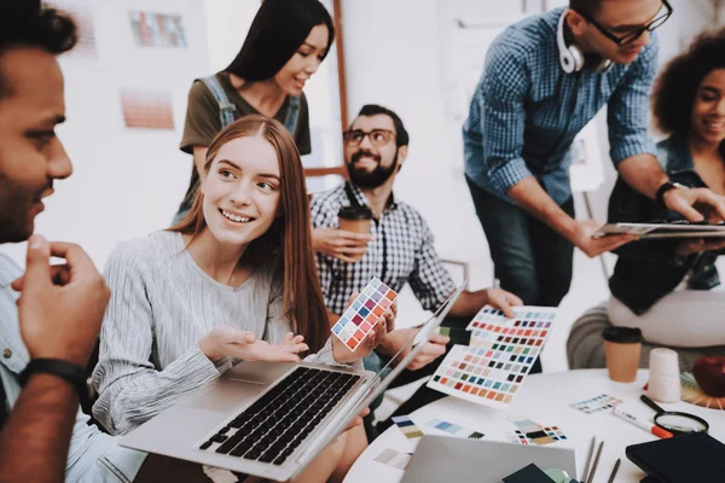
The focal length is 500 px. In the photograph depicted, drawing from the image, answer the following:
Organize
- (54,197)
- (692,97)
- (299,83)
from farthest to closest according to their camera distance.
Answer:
(692,97), (299,83), (54,197)

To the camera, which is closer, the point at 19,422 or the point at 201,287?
the point at 19,422

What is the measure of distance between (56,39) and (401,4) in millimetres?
1059

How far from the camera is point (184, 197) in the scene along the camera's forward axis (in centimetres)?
103

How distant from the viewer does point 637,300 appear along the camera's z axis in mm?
1663

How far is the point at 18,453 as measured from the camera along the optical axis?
0.58 metres

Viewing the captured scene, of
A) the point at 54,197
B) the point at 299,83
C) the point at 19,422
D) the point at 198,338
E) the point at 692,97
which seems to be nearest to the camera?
the point at 19,422

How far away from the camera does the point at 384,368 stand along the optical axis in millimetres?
798

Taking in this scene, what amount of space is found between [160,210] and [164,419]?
0.43 meters

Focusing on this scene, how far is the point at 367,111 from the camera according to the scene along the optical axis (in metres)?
1.46

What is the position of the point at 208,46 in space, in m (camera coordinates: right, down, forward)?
(-0.33, -0.41, 1.06)

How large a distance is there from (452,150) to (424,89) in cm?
21

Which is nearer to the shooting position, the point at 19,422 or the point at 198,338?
the point at 19,422

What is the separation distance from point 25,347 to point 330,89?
0.97 m

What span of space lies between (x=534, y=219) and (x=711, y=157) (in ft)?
1.77

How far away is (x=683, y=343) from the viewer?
1.60 meters

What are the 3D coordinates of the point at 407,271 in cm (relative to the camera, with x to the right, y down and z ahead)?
(14, 9, 158)

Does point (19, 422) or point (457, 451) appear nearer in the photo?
point (19, 422)

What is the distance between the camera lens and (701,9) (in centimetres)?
147

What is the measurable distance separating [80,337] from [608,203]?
1551mm

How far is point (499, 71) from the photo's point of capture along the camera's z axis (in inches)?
58.4

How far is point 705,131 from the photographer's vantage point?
4.89 feet

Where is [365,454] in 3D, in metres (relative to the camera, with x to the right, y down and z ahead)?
(0.01, 0.38, 0.88)
